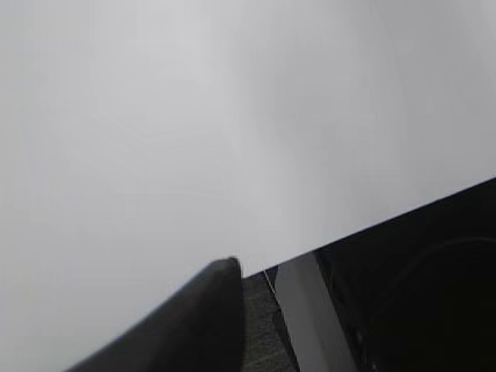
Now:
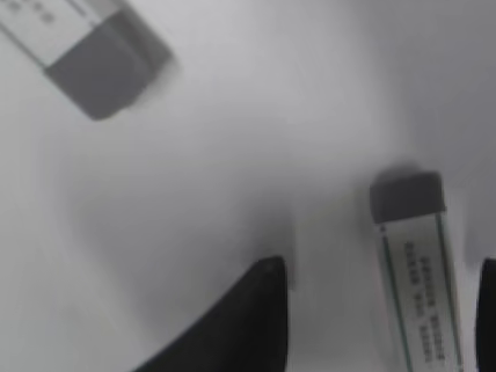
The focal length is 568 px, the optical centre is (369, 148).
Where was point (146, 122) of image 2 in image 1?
out of view
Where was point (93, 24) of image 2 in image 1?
out of view
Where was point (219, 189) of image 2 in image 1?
out of view
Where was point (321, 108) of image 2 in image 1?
out of view
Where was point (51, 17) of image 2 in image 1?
out of view
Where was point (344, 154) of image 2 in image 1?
out of view
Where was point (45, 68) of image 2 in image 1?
out of view
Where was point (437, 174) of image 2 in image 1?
out of view
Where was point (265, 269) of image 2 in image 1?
on the gripper
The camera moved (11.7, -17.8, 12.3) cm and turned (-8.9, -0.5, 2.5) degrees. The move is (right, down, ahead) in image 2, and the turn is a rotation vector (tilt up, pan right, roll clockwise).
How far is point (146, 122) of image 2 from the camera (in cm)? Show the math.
Match in image 1: out of view, so can't triangulate
Estimated depth ≈ 11.8 cm
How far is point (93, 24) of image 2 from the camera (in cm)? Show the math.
Match in image 1: out of view, so can't triangulate
Estimated depth ≈ 10.7 cm
